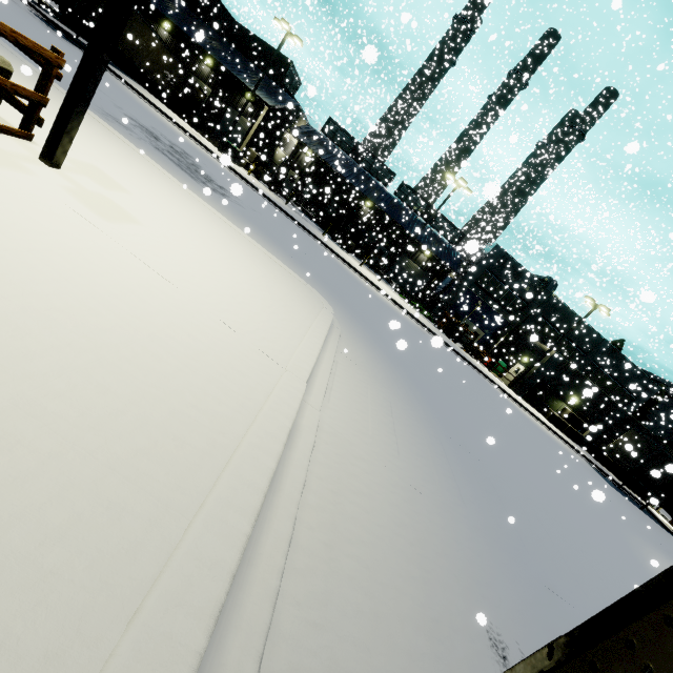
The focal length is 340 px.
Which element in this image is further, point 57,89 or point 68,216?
point 57,89

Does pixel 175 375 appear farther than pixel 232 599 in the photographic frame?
Yes

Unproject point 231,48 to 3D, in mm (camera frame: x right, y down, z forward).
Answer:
(-10047, -27617, 32312)

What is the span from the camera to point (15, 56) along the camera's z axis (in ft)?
26.7

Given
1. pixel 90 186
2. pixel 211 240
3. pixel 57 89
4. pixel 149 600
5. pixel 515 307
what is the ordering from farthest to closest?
pixel 515 307 → pixel 57 89 → pixel 211 240 → pixel 90 186 → pixel 149 600

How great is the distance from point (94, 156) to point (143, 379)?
19.0 ft

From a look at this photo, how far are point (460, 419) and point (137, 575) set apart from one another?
376 inches

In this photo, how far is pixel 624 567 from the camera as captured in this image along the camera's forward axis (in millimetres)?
8875

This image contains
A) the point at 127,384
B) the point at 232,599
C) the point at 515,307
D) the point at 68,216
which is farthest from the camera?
the point at 515,307

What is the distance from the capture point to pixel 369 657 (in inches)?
93.4

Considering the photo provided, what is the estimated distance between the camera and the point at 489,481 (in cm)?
718

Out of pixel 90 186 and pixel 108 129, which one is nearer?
pixel 90 186

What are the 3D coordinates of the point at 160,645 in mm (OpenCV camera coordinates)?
(-769, 1347, 1469)

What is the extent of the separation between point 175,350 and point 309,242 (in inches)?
719

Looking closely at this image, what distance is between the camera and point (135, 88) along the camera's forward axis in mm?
22219

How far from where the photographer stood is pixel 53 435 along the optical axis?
1.90 metres

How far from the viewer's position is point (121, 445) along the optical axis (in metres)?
2.11

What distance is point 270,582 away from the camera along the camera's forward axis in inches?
89.0

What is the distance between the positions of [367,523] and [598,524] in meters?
12.0

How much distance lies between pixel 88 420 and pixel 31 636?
1109 mm

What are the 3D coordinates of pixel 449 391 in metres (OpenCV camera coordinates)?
(4.09, 2.00, 12.19)

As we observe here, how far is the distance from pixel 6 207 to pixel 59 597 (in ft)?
11.8

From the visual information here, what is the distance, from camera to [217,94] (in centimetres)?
3422
